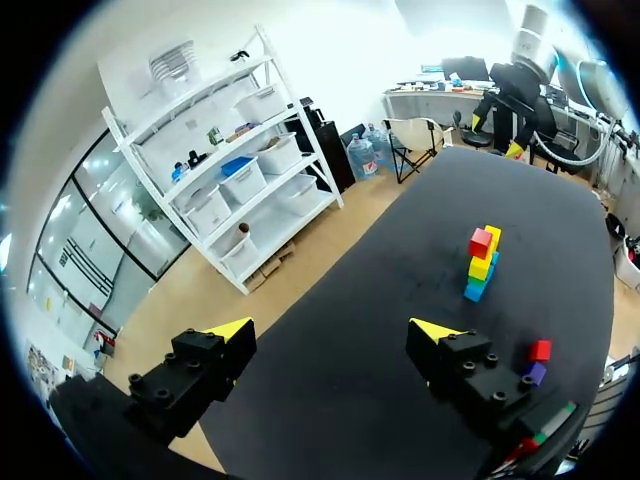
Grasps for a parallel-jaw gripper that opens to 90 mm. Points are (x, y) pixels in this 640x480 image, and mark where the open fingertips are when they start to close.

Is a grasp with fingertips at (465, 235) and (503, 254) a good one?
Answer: Yes

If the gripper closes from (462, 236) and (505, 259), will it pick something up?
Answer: Yes

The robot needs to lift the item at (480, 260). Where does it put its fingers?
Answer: [[469, 238], [498, 251]]

